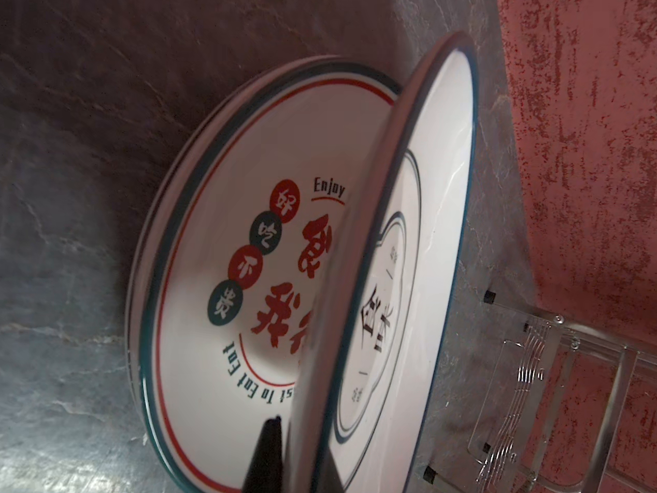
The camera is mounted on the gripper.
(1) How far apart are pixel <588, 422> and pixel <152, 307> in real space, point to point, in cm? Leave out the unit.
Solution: 101.2
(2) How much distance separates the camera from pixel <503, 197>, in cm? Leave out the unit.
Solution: 45.9
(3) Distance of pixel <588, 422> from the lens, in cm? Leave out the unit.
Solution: 83.5
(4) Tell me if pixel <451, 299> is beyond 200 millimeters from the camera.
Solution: Yes
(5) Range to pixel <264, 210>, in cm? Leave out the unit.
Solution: 14.5
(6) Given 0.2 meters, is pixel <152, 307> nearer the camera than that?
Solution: Yes
